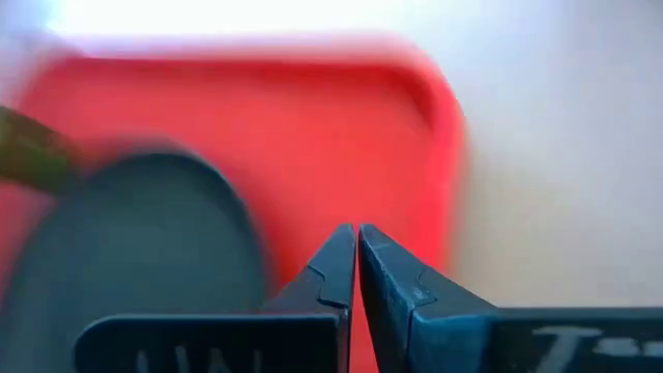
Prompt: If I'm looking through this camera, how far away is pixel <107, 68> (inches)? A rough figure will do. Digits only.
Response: 15

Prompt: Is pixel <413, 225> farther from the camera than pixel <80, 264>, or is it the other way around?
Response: pixel <80, 264>

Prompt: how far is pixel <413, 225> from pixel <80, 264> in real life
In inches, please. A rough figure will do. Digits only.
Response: 11

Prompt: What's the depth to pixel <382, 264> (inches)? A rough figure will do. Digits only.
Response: 3

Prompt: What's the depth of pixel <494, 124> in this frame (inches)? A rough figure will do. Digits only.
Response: 10

